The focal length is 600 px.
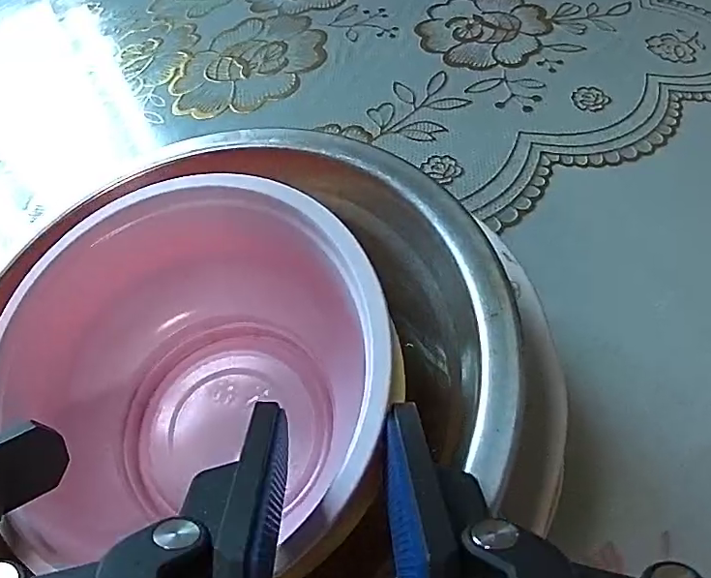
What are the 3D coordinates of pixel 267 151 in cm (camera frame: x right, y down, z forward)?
(-2.8, -4.4, 18.5)

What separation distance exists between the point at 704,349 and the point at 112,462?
8.30 inches

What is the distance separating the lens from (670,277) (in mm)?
216

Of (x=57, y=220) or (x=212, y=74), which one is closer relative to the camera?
(x=57, y=220)

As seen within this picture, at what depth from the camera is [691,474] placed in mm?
171

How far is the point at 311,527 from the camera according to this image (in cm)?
11.6

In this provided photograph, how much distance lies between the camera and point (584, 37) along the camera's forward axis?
1.034 ft

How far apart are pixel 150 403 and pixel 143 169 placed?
0.260 ft

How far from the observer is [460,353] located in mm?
138

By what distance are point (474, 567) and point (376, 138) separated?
9.70 inches

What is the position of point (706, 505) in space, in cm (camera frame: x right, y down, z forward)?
(11.7, 7.3, 16.4)

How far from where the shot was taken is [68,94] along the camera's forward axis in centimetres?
40.1

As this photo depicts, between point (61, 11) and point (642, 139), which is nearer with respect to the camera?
point (642, 139)

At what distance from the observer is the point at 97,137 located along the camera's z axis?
1.162 feet

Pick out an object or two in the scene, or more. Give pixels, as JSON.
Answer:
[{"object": "floral plate", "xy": [545, 361]}]

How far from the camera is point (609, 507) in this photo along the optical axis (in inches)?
6.81

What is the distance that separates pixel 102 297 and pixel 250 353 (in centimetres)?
5.1
